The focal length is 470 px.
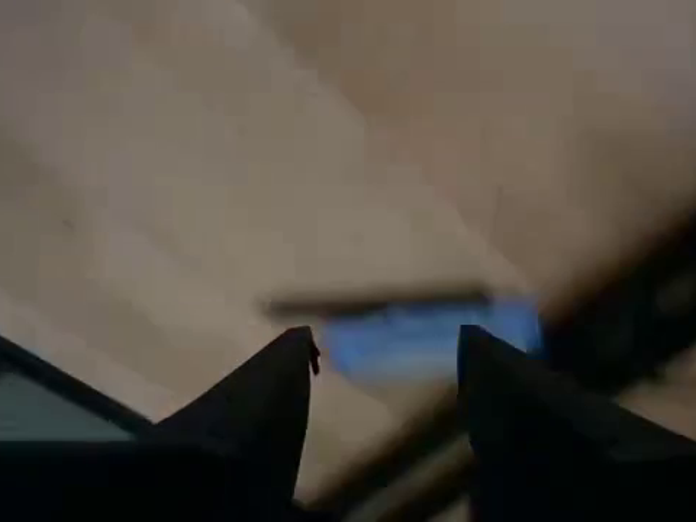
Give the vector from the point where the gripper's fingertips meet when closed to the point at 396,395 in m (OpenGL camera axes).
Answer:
(0.025, -0.075, -0.222)

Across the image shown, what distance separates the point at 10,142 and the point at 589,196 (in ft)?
1.040

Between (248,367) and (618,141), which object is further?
(618,141)

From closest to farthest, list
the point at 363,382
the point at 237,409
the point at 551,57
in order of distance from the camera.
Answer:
the point at 237,409 → the point at 551,57 → the point at 363,382

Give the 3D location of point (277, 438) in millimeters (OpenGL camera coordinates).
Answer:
(-9, -23, -62)

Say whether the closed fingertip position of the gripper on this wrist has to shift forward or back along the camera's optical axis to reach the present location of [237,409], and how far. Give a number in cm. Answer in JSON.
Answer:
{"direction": "back", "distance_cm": 4.4}

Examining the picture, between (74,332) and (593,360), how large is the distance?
0.333 metres

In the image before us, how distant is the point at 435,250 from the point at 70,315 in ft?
0.762

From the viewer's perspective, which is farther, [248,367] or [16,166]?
[16,166]

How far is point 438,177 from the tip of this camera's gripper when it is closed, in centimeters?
16.9

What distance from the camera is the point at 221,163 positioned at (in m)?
0.254

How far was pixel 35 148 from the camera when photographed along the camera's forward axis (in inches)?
9.72

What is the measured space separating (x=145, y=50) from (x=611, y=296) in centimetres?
29.6

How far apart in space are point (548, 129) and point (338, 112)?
4.39 inches

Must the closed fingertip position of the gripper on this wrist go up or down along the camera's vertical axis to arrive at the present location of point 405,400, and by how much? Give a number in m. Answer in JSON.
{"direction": "down", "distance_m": 0.080}

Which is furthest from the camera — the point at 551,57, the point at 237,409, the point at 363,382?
the point at 363,382

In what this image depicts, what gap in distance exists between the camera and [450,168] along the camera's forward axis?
258 mm

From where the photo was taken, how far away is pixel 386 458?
35.5 cm

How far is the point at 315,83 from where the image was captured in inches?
9.30

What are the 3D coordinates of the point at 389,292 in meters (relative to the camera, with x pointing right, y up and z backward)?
(0.025, -0.019, -0.294)

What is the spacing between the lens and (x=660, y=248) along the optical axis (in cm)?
28.1

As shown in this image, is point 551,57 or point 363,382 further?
point 363,382

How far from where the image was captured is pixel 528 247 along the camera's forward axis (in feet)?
0.924

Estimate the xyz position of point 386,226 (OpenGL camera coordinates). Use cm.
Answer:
(2.2, 2.0, -27.3)

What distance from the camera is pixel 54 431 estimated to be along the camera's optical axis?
329 mm

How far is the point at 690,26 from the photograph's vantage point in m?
0.229

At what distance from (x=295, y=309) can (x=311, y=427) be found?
103 mm
